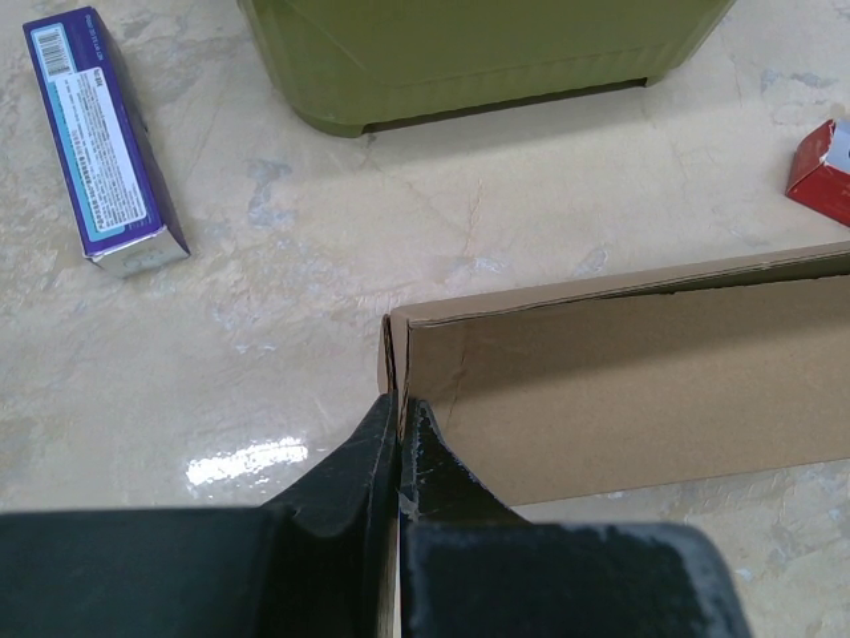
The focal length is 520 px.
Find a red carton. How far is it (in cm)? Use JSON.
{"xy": [818, 185], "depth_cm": 37.9}
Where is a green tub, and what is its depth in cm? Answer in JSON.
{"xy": [352, 63], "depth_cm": 30.3}
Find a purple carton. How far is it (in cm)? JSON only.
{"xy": [128, 225], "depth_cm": 31.1}
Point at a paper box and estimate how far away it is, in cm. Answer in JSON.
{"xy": [608, 384], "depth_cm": 16.3}
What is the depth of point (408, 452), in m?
0.101
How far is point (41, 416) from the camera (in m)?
0.311
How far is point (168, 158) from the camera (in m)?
0.369
